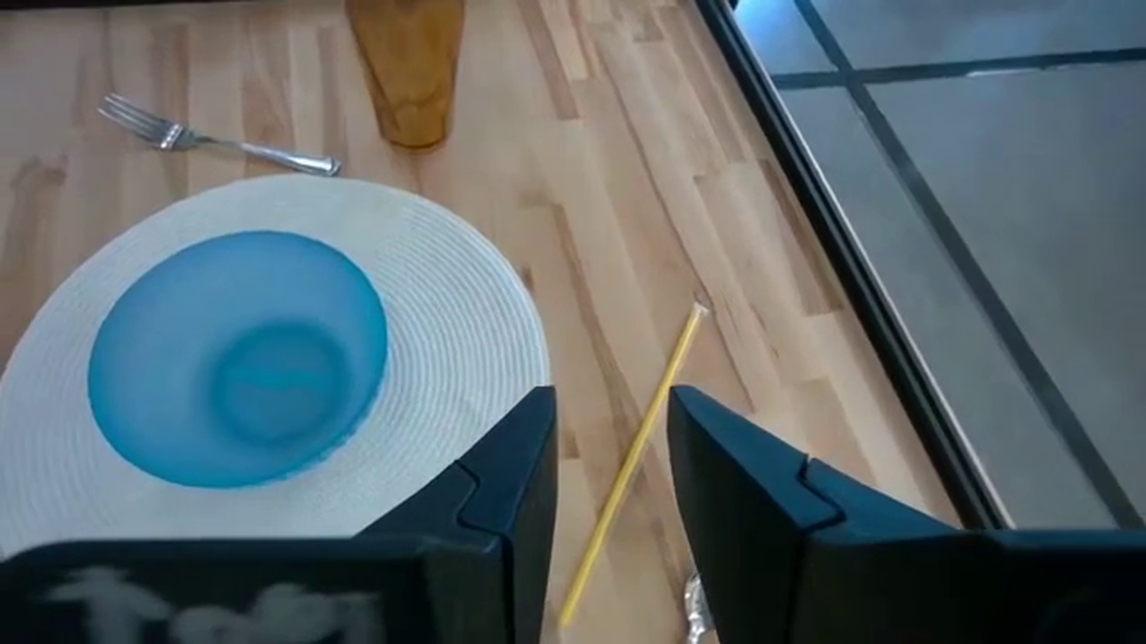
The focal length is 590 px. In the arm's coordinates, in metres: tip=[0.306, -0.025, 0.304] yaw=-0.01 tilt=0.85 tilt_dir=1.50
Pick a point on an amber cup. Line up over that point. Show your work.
Amber cup: pixel (407, 29)
Where the gripper would land: (549, 568)
Error right in the image ~ -0.112 m
Error up in the image ~ 0.325 m
Image right, in the arm's axes = (cos(yaw), sin(yaw)) = (cos(-0.01), sin(-0.01)) = (1.000, -0.010)
Image up, in the arm's axes = (-sin(yaw), cos(yaw)) = (0.010, 1.000)
Move = error right * image right + error up * image up = -0.112 * (1.000, -0.010) + 0.325 * (0.010, 1.000) = (-0.109, 0.326) m
Target = tip + move = (0.306, -0.025) + (-0.109, 0.326) = (0.197, 0.301) m
Distance to move = sqrt((-0.109)**2 + 0.326**2) = 0.344 m
Already lined up (within 0.02 m)? 0.344 >= 0.02, so no
